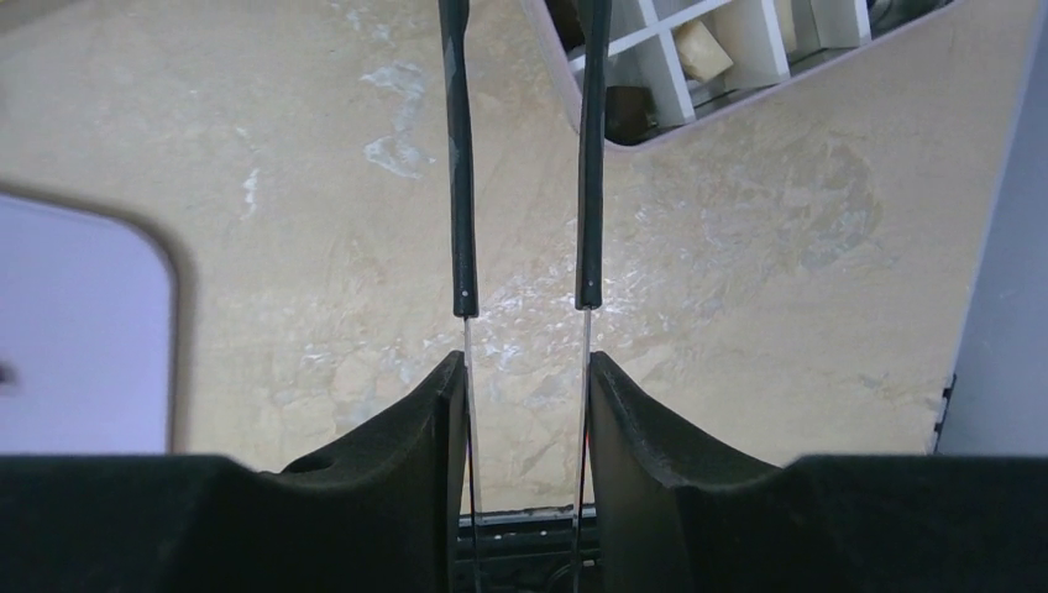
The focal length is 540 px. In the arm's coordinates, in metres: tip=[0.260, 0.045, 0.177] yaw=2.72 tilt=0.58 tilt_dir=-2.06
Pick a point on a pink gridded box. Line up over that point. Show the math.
Pink gridded box: at (765, 42)
Going straight down, the gripper lands at: (517, 240)
Error right in the image ~ 0.111 m
Error up in the image ~ 0.099 m
Image right, in the arm's axes = (cos(yaw), sin(yaw)) = (cos(2.72), sin(2.72)) = (-0.912, 0.409)
Image up, in the arm's axes = (-sin(yaw), cos(yaw)) = (-0.409, -0.912)
Move = error right * image right + error up * image up = 0.111 * (-0.912, 0.409) + 0.099 * (-0.409, -0.912) = (-0.142, -0.045) m
Target = tip + move = (0.260, 0.045) + (-0.142, -0.045) = (0.118, 0.000) m
Length of the move = sqrt((-0.142)**2 + (-0.045)**2) = 0.149 m
Lined up before moving (within 0.02 m)? 0.149 >= 0.02, so no
